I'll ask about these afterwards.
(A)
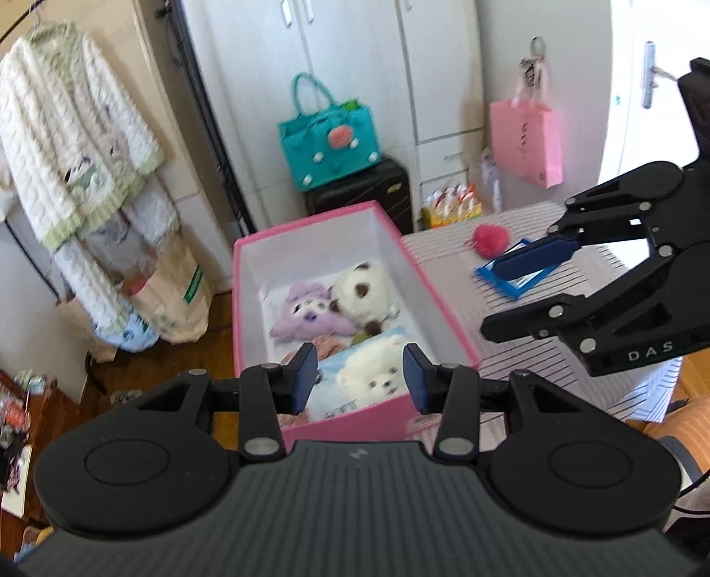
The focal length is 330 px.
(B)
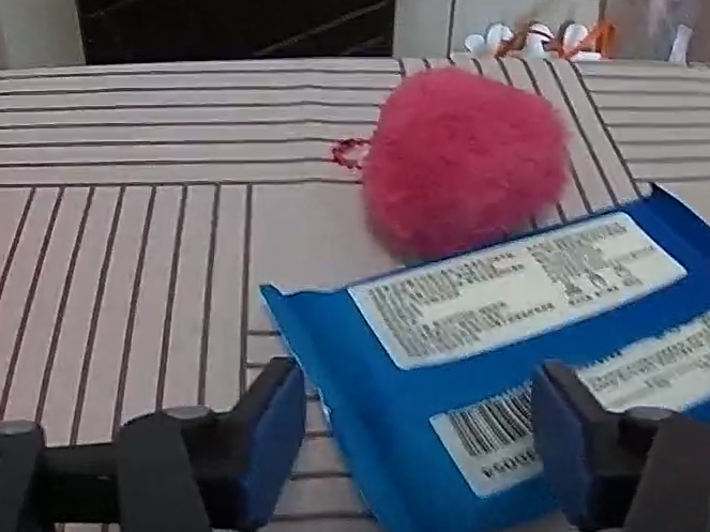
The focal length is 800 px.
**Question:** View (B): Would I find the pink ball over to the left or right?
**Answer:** Right

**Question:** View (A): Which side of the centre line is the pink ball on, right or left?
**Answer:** Right

